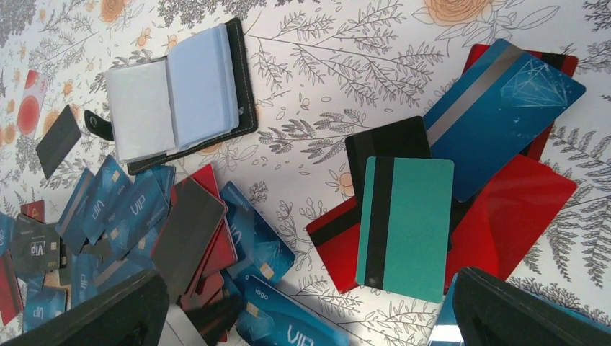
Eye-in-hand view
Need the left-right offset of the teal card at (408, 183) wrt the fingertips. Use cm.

Around 5.9 cm to the right.

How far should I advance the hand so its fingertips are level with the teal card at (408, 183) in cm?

10.4 cm along the approach axis.

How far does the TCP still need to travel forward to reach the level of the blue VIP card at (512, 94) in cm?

Close to 10.8 cm.

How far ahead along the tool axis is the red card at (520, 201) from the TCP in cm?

7.9 cm ahead.

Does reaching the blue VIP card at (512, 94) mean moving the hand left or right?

Right, that's it.

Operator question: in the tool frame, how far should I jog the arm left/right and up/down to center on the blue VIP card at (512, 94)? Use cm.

Move the gripper 11.2 cm to the right and 3.9 cm up.

